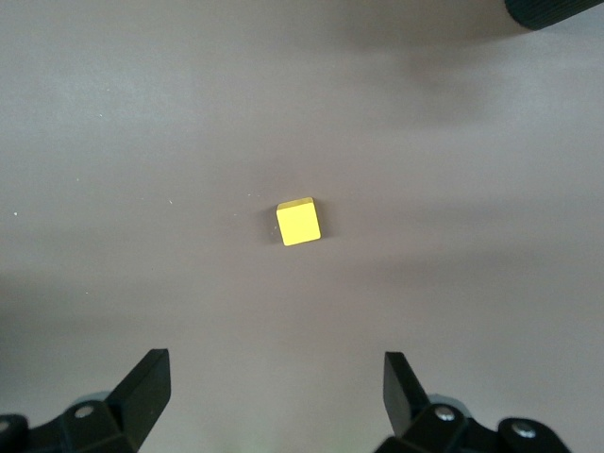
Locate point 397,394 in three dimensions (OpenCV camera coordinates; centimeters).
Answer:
(3.3, 5.8, 12.7)

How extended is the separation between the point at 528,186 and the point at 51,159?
2.194 ft

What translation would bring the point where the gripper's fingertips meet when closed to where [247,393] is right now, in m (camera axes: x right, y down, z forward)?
(-0.082, 0.210, 0.431)

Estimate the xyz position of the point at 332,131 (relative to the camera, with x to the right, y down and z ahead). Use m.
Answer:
(0.038, -0.130, 0.494)

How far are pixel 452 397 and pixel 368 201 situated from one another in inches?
14.43

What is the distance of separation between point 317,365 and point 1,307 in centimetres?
49.2

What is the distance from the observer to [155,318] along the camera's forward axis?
1.832ft

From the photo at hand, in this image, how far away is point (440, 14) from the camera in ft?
1.511

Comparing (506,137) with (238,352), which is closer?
(506,137)

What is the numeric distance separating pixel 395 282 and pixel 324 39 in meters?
0.354

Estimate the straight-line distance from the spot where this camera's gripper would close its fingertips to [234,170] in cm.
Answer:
37.8

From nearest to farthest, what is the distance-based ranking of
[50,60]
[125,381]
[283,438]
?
[125,381], [50,60], [283,438]

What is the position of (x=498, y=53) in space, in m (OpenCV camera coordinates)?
(0.254, -0.229, 0.473)

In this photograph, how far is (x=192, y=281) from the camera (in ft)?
1.787

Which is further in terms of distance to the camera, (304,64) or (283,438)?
(283,438)

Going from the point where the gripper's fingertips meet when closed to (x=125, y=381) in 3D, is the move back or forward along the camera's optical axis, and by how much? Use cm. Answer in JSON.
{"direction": "back", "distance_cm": 4.1}

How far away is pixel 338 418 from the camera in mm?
610

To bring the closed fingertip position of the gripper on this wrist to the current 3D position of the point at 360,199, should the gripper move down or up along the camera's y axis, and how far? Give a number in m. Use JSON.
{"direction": "up", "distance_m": 0.100}

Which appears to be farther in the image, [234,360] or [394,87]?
[234,360]

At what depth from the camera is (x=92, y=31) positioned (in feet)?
1.501

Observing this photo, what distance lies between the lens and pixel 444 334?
1.883 ft

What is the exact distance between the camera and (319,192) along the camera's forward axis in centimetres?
51.5

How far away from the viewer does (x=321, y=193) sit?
515 mm

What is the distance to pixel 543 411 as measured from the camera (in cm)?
61.4

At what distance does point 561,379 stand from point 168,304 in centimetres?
64.8

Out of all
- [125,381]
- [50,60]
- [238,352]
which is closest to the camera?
[125,381]

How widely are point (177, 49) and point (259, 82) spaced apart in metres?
0.110
